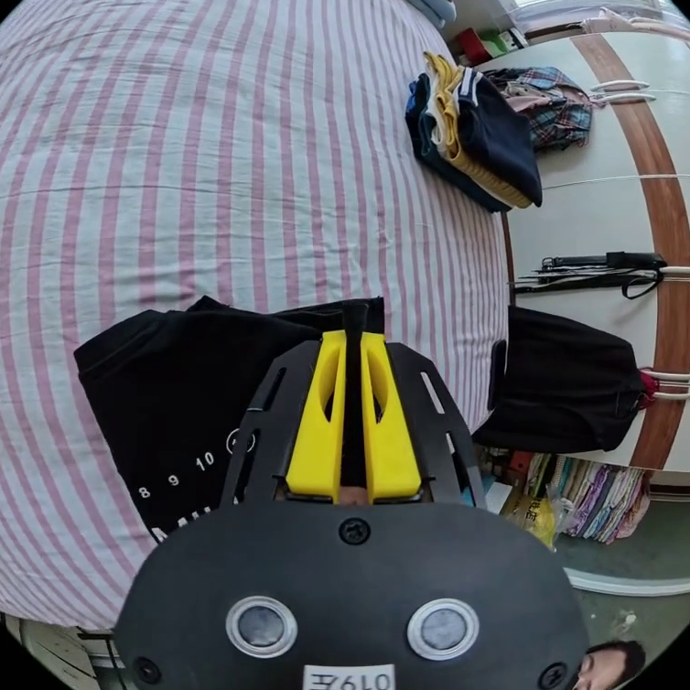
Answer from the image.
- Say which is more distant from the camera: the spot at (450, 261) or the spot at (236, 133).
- The spot at (450, 261).
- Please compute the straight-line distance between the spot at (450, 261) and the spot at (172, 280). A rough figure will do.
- 26 in.
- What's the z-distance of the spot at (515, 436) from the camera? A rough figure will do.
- 64 in.
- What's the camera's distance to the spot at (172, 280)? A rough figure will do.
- 11 in.
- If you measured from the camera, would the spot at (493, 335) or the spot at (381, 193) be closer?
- The spot at (381, 193).
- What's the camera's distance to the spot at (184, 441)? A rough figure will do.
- 11 in.
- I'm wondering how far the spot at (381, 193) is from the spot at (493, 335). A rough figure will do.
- 27 in.
